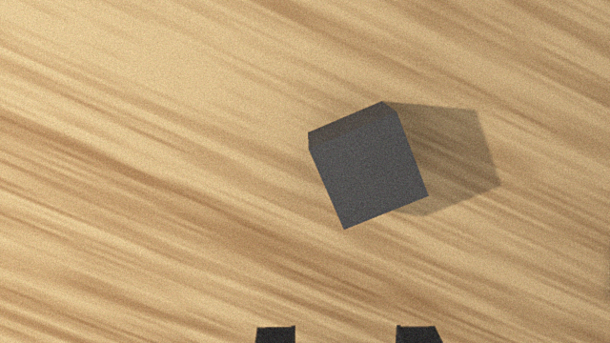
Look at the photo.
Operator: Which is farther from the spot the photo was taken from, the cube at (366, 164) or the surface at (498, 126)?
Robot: The surface at (498, 126).
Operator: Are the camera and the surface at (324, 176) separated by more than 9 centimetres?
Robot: Yes.
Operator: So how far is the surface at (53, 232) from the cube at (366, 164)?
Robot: 14.1 centimetres.
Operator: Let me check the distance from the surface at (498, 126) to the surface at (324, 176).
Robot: 8.1 centimetres.
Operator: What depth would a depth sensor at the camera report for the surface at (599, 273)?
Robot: 21.3 centimetres.
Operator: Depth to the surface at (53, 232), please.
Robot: 20.8 centimetres.
